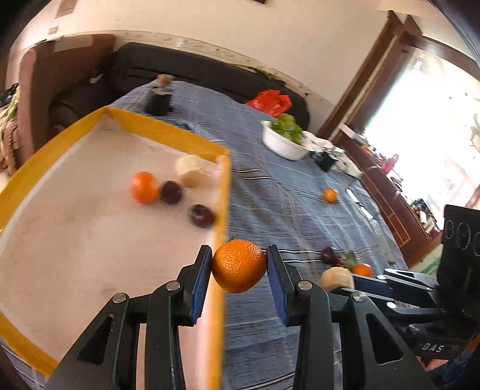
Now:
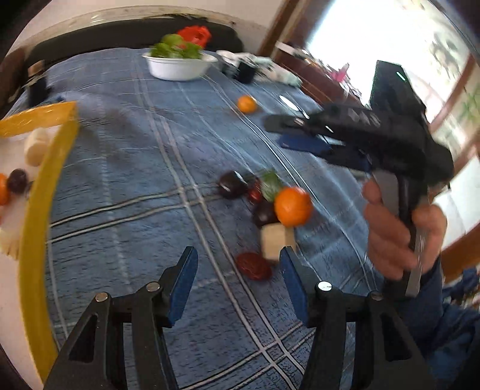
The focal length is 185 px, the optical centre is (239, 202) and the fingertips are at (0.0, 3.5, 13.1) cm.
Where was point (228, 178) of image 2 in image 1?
[328, 251]
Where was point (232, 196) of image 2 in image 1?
[327, 262]
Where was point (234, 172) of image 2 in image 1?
[331, 248]
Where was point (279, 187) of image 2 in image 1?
[354, 262]
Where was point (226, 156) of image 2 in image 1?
[325, 235]
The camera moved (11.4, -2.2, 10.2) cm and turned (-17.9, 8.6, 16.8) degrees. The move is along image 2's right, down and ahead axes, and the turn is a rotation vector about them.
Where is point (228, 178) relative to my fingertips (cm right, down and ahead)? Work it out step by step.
Match in image 1: (328, 251)
Lens distortion: too large to triangulate
Estimated depth ≈ 17.6 cm
Right of the camera = (x - centre x) · depth / focal length = (228 - 239) · 17.6 / 185 = -1.0 cm
Down from the camera = (y - centre y) · depth / focal length = (178 - 202) · 17.6 / 185 = -2.3 cm
Offset = (right, down, depth) - fingertips = (-1.0, -2.3, 17.6) - (0.0, 3.5, 13.1) = (-1.0, -5.8, 4.5) cm
Is that point where the fingertips would close? no
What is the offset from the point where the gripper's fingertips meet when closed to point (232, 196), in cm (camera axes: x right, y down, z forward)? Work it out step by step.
Match in image 1: (327, 262)
Lens distortion: too large to triangulate
Estimated depth ≈ 17.7 cm
Right of the camera = (x - centre x) · depth / focal length = (232 - 239) · 17.7 / 185 = -0.7 cm
Down from the camera = (y - centre y) · depth / focal length = (196 - 202) · 17.7 / 185 = -0.6 cm
Offset = (right, down, depth) - fingertips = (-0.7, -0.6, 17.7) - (0.0, 3.5, 13.1) = (-0.7, -4.1, 4.6) cm
Is that point where the fingertips would close? no
